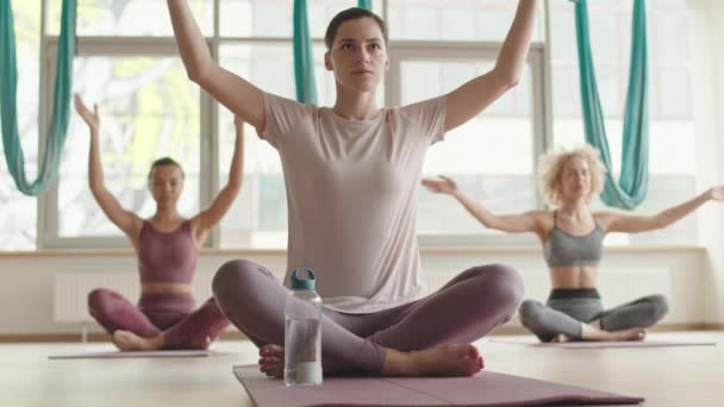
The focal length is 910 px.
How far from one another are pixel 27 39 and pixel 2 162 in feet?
2.83

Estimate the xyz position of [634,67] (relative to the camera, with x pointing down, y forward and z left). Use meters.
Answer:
(-0.90, 6.05, -1.80)

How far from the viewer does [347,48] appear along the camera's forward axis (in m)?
2.21

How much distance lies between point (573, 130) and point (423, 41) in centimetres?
128

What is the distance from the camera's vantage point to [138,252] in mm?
4285

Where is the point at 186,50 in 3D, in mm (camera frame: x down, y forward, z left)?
(-349, 2080, 400)

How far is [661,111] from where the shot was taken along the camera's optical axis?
6770 millimetres

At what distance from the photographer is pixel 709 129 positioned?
6.60m

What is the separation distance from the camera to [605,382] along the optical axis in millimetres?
2004

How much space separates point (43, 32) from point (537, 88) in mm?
3495

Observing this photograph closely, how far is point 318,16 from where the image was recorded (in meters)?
6.50

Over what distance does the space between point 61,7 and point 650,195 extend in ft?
14.3

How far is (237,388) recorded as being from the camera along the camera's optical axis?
2.03 meters

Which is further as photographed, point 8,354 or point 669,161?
point 669,161

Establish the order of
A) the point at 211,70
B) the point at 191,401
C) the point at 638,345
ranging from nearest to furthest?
the point at 191,401, the point at 211,70, the point at 638,345

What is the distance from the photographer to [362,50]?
7.18 ft

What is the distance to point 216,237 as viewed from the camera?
6.20m

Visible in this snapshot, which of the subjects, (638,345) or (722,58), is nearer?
(638,345)

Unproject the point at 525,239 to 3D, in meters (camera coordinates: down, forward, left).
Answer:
(0.26, 6.53, -1.17)

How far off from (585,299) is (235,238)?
2710 mm

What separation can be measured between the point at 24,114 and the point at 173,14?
4624 mm

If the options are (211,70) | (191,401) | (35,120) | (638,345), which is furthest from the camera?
(35,120)
